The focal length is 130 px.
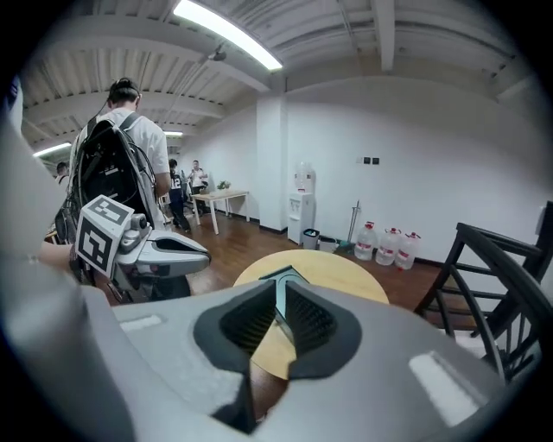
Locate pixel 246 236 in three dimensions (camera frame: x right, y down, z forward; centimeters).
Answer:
(-61.9, 31.0, 237.0)

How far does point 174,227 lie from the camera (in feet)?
8.917

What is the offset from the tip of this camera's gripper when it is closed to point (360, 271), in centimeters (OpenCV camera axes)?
(40.0, 19.6, 44.2)

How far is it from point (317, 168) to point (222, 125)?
2.593 m

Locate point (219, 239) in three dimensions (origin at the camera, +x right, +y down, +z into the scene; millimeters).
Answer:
(-1120, 358, 2285)

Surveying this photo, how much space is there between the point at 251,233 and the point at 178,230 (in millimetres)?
1807

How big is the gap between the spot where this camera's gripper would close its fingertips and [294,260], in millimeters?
594

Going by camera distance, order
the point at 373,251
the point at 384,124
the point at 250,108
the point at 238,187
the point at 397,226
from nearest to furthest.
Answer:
the point at 384,124 < the point at 397,226 < the point at 373,251 < the point at 250,108 < the point at 238,187

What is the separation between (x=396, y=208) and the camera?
140.4 cm

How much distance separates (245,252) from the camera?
192.9cm

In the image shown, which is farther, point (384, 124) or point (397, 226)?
point (397, 226)

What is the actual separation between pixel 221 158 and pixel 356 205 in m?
3.154

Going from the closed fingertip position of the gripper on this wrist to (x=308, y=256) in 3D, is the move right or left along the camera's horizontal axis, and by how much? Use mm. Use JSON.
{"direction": "right", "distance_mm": 168}

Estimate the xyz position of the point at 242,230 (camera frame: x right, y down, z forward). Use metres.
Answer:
(-0.781, 0.201, 2.640)

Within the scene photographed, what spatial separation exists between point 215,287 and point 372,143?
2.660m

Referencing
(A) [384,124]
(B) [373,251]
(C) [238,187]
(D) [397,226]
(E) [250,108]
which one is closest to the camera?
(A) [384,124]

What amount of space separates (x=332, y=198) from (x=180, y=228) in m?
3.350

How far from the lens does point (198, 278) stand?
141.0cm

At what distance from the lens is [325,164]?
1800mm

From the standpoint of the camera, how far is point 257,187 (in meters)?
2.587

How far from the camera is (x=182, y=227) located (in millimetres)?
2542

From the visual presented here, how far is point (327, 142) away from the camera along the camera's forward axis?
167.6cm

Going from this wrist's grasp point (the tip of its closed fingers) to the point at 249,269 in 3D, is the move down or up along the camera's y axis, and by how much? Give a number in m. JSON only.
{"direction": "down", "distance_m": 0.184}

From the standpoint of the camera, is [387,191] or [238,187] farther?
[238,187]

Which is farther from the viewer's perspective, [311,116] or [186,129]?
[186,129]

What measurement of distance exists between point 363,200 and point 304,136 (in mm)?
1310

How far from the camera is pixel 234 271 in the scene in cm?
156.3
